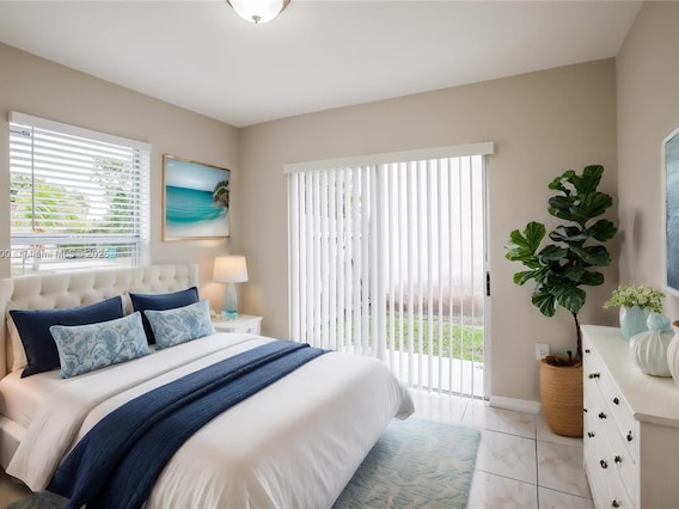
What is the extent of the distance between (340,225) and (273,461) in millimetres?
2527

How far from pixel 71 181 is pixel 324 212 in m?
2.16

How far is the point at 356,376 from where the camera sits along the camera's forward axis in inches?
90.8

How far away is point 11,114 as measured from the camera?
8.11 ft

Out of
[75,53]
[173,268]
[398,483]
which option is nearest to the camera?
[398,483]

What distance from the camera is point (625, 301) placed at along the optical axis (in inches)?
69.5

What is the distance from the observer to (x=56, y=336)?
7.44 ft

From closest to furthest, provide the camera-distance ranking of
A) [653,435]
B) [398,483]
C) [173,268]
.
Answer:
[653,435]
[398,483]
[173,268]

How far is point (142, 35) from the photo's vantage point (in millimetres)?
2398

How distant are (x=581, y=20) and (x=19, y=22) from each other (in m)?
3.41

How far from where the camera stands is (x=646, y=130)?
2114mm

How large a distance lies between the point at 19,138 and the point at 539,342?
161 inches

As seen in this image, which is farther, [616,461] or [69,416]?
[69,416]

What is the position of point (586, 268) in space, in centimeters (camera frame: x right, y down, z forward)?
(178, 10, 270)

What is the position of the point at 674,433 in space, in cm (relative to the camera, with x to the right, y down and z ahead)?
(97, 52, 108)

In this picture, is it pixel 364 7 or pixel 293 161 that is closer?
pixel 364 7

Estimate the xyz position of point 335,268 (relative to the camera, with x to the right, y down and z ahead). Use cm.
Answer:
(-4, 14, 382)

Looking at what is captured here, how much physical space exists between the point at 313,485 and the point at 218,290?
9.18 feet

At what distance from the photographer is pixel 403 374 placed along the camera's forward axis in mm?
3574

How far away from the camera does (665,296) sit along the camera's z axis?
71.3 inches

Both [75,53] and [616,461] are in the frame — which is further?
[75,53]

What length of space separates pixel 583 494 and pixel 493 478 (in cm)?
46

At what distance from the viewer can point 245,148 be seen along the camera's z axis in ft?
14.3
